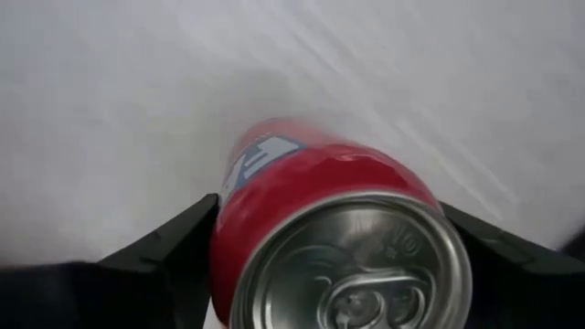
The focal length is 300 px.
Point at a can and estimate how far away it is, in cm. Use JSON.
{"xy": [338, 256], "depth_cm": 6.7}
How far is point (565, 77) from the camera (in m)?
0.20
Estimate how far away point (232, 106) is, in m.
0.19
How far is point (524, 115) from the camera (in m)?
0.21
